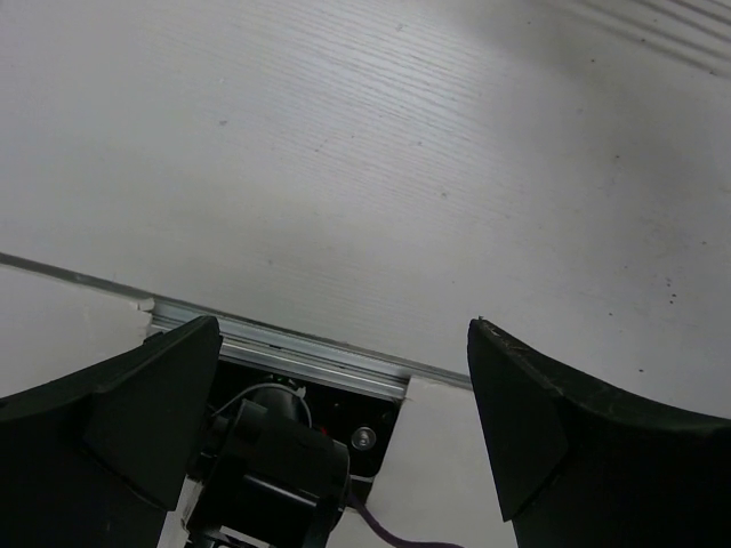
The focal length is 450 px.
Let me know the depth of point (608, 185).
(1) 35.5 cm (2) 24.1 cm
1
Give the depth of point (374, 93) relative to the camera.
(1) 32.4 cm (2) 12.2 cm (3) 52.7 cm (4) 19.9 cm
1
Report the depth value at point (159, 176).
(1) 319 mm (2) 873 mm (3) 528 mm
1
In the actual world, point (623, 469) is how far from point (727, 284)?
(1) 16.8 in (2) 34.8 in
1
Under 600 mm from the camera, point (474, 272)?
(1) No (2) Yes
2
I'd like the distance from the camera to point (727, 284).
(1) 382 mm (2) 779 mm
1
